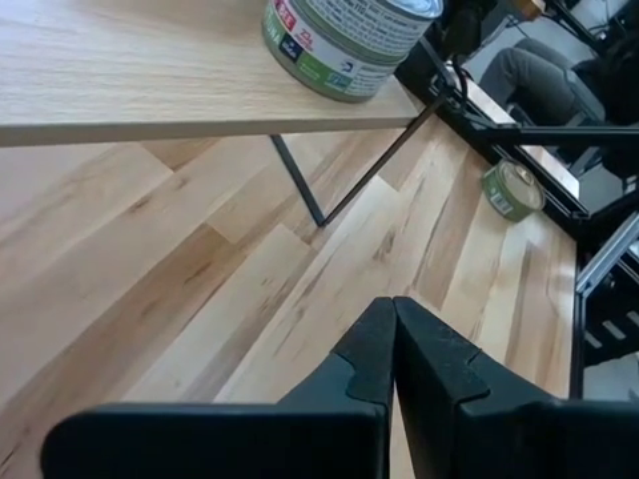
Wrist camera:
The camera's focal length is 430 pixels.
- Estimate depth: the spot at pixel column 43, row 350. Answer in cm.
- About 25.6 centimeters.
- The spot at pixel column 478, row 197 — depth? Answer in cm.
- About 56.2 centimeters.
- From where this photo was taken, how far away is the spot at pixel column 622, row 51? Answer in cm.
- About 148.0 centimeters.
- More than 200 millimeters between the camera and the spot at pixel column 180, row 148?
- Yep.
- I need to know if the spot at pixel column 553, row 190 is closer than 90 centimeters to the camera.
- Yep.
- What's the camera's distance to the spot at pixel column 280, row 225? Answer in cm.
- About 38.1 centimeters.
